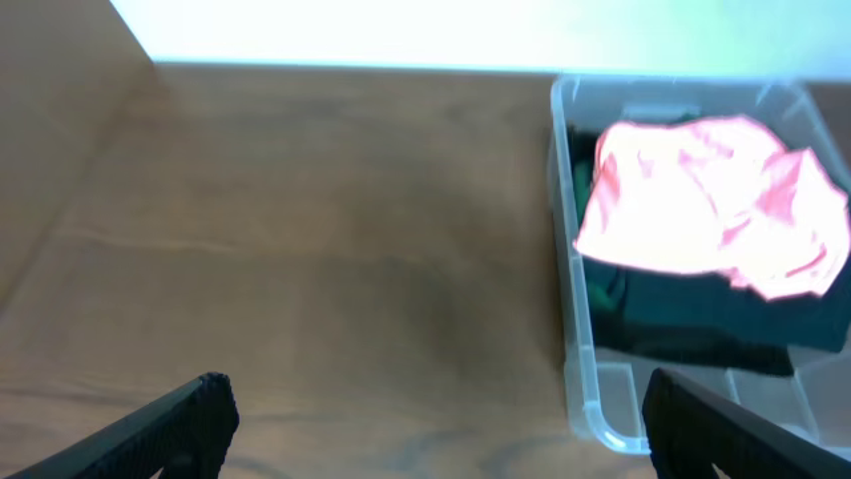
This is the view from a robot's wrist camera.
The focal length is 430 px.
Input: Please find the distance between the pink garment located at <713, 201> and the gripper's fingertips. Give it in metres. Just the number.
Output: 0.340
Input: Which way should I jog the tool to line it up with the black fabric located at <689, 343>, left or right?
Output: right
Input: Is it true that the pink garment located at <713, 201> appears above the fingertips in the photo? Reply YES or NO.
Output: YES
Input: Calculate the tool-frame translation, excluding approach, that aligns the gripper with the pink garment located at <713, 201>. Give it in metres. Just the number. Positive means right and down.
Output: (0.226, 0.050)
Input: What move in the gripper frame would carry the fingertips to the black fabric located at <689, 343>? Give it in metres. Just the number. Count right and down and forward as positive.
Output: (0.237, 0.184, 0.239)
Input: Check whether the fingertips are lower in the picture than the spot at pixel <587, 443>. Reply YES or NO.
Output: NO
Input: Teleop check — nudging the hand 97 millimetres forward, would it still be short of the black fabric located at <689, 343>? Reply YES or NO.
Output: YES
